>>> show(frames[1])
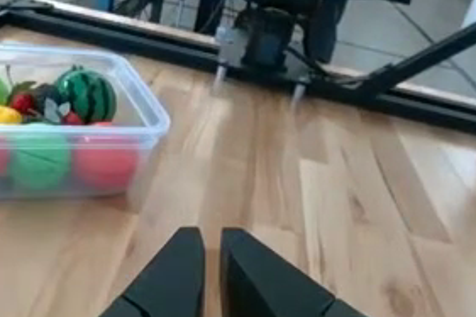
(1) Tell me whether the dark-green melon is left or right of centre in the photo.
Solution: left
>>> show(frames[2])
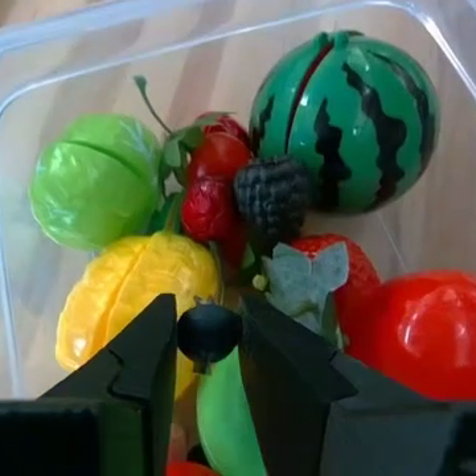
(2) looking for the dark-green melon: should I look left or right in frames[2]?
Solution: right
